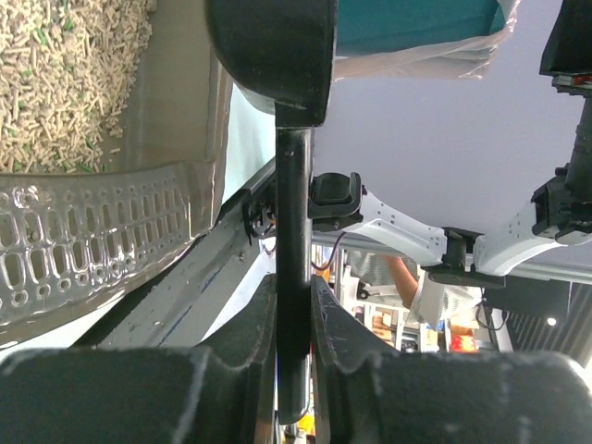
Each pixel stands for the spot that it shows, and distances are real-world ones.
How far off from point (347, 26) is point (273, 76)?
10.37 inches

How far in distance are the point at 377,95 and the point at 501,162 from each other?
0.304 metres

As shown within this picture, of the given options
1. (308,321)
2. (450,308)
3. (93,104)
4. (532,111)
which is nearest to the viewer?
(308,321)

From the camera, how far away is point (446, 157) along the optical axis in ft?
2.640

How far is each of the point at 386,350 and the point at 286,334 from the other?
0.049 meters

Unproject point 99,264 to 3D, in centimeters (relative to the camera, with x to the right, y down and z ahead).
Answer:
(-10.1, 2.0, 18.2)

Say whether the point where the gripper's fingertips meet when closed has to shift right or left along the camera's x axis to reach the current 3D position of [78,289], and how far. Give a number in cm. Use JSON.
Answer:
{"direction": "left", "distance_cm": 10.3}

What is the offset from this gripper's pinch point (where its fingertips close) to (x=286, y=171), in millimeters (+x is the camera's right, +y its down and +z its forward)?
(-2, -34, -38)

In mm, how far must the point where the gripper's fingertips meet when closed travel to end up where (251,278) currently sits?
435

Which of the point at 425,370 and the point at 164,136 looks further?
the point at 164,136

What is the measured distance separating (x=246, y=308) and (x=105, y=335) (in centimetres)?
23.8

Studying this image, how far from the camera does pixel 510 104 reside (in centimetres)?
71.8

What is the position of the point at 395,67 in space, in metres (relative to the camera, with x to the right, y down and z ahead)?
(0.089, -0.144, 0.331)

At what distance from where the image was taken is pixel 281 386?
0.117 m

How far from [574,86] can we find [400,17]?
202mm

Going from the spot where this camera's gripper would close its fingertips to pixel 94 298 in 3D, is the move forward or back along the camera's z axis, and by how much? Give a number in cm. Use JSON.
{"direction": "forward", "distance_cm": 3.3}

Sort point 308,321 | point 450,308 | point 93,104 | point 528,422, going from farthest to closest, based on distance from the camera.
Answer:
1. point 450,308
2. point 93,104
3. point 308,321
4. point 528,422

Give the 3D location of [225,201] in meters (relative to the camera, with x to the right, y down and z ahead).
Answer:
(-0.096, -0.031, 0.468)

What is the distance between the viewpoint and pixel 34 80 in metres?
0.204

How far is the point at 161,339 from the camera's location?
356 mm

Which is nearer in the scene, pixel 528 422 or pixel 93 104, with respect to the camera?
pixel 528 422

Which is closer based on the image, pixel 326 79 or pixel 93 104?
pixel 326 79

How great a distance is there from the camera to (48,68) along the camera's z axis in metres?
0.213

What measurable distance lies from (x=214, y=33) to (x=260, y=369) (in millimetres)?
74

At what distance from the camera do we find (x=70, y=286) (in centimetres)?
16.7

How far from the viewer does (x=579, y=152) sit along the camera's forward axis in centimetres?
37.6

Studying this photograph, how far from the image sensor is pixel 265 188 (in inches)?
22.51
